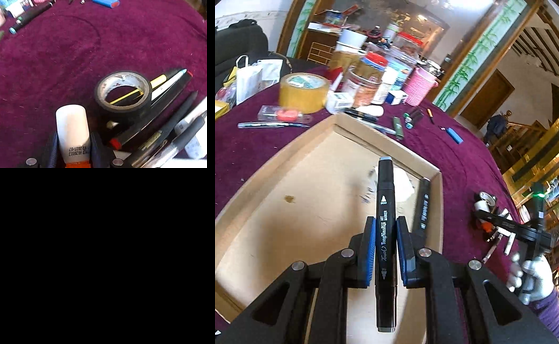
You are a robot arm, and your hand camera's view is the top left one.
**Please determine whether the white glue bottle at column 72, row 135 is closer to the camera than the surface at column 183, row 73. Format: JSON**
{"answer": true}

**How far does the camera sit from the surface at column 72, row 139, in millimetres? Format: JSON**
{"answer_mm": 99}

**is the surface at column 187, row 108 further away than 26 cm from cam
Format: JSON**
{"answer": false}

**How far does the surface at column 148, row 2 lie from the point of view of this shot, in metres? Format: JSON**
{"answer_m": 0.352}

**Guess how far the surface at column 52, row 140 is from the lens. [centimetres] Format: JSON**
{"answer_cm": 9.5}

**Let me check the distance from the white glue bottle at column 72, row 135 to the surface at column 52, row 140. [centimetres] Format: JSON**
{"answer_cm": 1.6}

